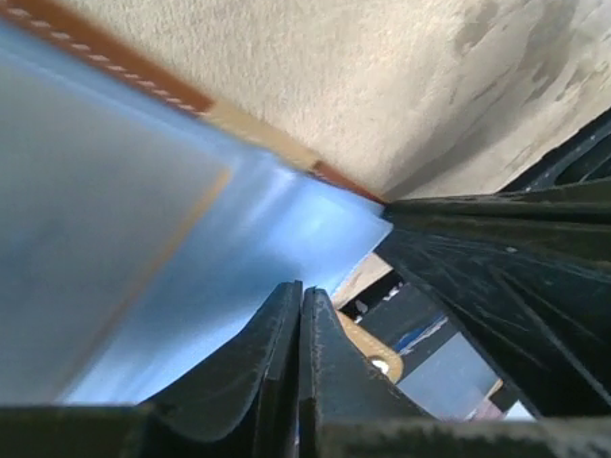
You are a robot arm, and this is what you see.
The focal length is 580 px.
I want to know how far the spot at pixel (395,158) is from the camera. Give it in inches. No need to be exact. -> ~7 in.
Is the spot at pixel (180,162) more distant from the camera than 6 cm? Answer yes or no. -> Yes.
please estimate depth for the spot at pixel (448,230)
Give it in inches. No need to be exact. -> ~6 in.
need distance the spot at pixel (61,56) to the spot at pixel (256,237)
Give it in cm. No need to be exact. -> ~7 cm.
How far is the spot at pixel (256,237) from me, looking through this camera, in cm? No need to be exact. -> ~14 cm.
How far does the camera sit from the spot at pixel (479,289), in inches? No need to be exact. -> ~6 in.
